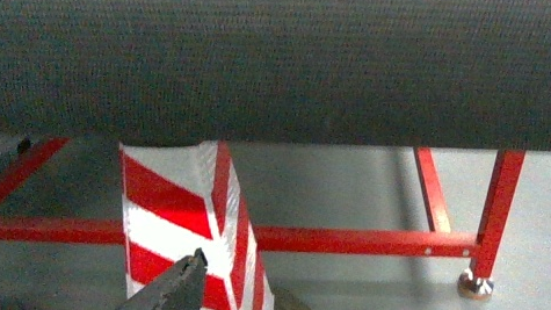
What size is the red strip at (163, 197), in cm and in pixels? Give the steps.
Real size: about 11.8 cm
Endpoints: (124, 175), (208, 223)
Size in the image = sqrt((208 - 124)^2 + (223 - 175)^2) = 97 px
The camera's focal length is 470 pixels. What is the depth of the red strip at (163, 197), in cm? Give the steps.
Depth = focal length * real size / size in the image = 470 * 11.8 / 97 = 57.2 cm
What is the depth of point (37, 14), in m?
0.146
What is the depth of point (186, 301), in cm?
9.3
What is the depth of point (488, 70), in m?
0.149
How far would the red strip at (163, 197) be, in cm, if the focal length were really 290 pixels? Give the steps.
Depth = focal length * real size / size in the image = 290 * 11.8 / 97 = 35.3 cm
